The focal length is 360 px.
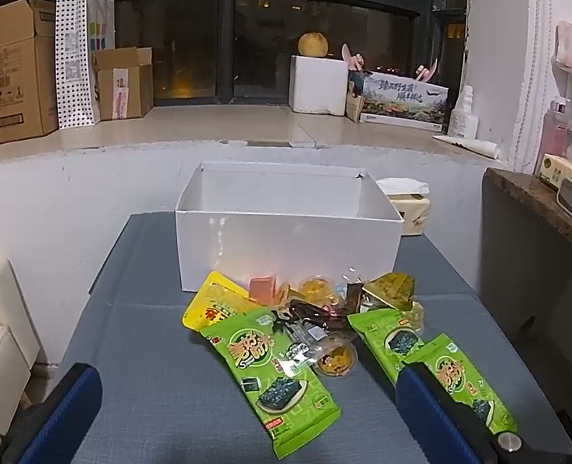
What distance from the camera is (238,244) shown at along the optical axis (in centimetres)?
44.0

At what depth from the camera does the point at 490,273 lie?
100.6cm

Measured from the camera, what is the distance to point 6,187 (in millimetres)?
635

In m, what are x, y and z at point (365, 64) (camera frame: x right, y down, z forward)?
(0.304, -0.621, 1.208)

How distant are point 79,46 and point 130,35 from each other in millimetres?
324

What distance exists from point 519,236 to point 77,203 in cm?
122.5

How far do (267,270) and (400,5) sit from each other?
116.9cm

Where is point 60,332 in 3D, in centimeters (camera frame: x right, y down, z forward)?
(-64.2, 28.0, 84.8)

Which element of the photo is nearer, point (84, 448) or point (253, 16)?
point (84, 448)

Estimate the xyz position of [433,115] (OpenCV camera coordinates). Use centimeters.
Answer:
(48.8, -38.6, 106.3)

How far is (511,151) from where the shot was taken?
2.680 feet

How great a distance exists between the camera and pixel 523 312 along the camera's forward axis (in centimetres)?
114.9

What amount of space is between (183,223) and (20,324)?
28.22 inches

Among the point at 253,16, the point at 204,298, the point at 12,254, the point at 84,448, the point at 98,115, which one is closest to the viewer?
the point at 84,448

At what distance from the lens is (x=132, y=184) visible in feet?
2.300

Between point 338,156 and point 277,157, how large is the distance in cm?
13.2

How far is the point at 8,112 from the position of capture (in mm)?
710

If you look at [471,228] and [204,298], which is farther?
[471,228]

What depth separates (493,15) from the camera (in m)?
0.769

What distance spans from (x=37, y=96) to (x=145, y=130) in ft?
1.091

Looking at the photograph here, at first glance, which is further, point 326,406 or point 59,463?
point 326,406

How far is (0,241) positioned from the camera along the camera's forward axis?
2.260ft

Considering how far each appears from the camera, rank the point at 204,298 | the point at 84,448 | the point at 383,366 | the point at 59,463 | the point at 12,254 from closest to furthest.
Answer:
the point at 59,463, the point at 84,448, the point at 383,366, the point at 204,298, the point at 12,254
